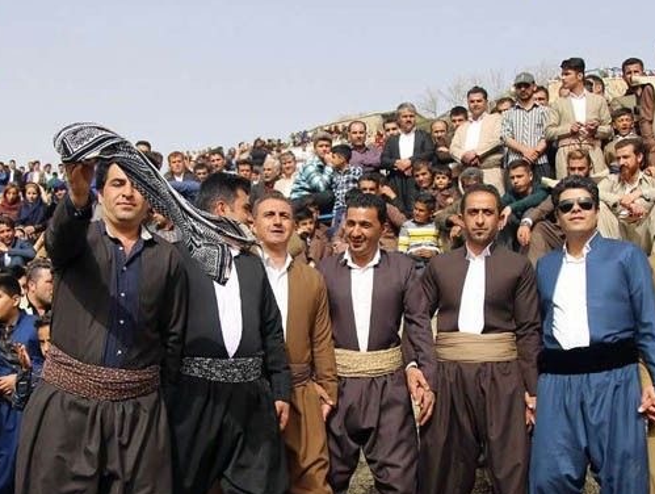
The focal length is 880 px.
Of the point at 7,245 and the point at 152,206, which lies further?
the point at 7,245

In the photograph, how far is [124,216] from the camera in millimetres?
3654

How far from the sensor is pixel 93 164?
3358mm

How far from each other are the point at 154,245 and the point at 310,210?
420 centimetres

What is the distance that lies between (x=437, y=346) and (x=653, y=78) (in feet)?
15.0

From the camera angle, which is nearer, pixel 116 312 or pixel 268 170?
pixel 116 312

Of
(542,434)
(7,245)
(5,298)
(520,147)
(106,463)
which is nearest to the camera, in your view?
(106,463)

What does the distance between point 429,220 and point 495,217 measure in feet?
12.0

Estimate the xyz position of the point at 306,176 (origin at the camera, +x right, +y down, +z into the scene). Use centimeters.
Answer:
(-23, -76, 964)

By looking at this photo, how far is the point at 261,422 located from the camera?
3.91m

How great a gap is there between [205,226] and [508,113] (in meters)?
5.64

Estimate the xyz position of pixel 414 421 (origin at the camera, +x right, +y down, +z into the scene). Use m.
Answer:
(0.45, 0.91, 4.53)

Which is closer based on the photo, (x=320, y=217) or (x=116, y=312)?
(x=116, y=312)

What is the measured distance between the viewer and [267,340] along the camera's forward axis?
410 cm

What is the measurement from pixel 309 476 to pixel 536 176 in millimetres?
5016

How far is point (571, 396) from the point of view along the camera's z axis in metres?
4.22

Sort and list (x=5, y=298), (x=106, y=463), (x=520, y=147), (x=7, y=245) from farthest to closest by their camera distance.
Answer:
1. (x=7, y=245)
2. (x=520, y=147)
3. (x=5, y=298)
4. (x=106, y=463)

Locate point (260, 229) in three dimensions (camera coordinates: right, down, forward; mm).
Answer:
(-334, -87, 4403)

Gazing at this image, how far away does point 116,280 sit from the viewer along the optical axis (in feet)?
11.9

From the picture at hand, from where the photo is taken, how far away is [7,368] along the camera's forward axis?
5.02 meters

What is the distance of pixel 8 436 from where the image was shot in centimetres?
492

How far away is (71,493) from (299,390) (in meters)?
1.24

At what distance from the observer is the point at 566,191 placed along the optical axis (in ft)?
14.4
